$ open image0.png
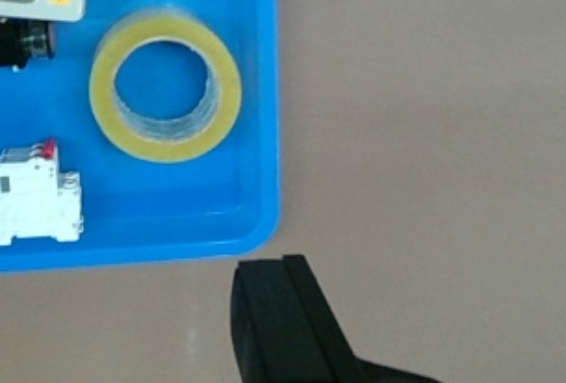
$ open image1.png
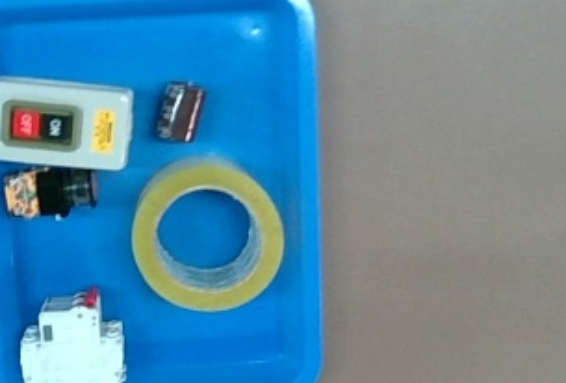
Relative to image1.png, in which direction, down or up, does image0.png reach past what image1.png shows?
down
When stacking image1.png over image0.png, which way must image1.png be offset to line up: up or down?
up
